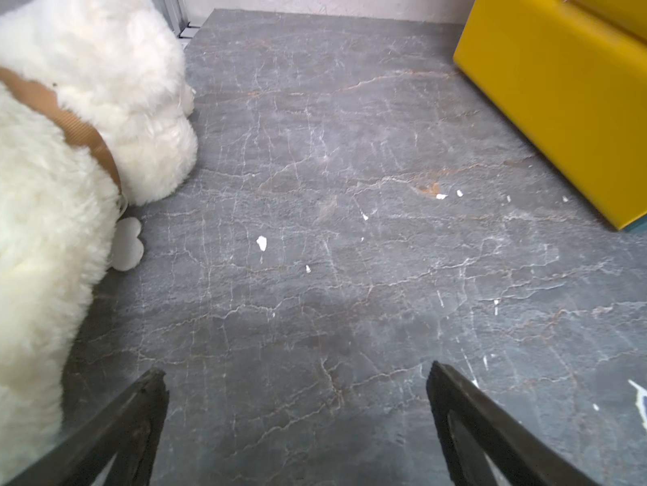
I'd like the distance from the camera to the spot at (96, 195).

116 mm

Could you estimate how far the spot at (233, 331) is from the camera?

145 mm

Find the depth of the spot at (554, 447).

132 mm

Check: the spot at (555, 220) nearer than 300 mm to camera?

yes

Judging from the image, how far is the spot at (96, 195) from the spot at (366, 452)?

164 mm

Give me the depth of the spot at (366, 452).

125 mm

